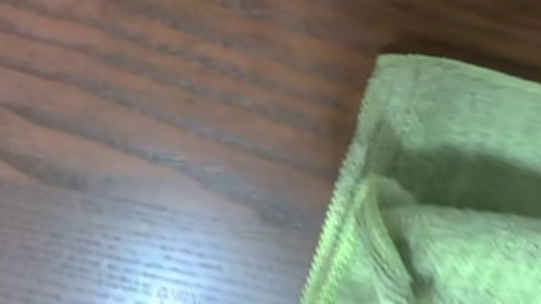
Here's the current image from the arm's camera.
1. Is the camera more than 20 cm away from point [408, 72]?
no
